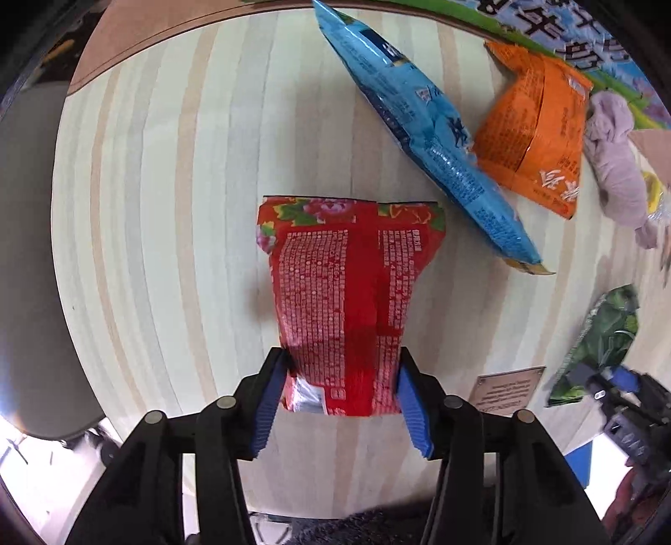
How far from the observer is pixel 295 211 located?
95mm

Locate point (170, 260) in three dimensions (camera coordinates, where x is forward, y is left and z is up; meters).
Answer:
(0.100, 0.077, 0.011)

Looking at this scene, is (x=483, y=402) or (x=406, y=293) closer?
(x=406, y=293)

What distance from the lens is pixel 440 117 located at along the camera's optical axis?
76mm

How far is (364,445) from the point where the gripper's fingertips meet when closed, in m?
0.065

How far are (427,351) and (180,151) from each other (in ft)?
0.474

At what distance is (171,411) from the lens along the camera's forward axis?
13.2 centimetres

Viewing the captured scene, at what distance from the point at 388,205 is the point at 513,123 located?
73 mm

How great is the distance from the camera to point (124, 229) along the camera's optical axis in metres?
0.094

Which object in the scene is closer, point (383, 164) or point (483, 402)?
point (383, 164)

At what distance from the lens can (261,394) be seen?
0.076 m

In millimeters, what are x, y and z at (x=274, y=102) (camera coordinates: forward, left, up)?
(79, 24, 70)

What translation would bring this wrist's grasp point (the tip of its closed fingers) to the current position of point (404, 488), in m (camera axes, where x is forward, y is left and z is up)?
(0.025, -0.055, -0.131)

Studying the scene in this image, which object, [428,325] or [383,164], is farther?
[428,325]

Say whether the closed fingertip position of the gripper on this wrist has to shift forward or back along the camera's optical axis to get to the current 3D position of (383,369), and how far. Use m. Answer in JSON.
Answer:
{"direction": "back", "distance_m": 0.031}

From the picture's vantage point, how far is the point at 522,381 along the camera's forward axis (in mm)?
123

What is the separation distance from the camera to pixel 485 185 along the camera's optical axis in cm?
8.3

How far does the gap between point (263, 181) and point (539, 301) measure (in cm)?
14.5

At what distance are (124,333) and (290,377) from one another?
0.354 ft

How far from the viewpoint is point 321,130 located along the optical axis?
3.28 inches

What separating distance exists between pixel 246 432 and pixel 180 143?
4.49 inches

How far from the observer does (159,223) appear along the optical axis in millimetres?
95

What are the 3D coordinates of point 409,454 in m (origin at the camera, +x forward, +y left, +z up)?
(0.138, -0.048, -0.112)

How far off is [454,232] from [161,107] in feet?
0.478

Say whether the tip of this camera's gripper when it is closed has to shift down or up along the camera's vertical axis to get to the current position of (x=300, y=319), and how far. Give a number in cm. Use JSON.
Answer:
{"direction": "up", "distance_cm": 2.2}
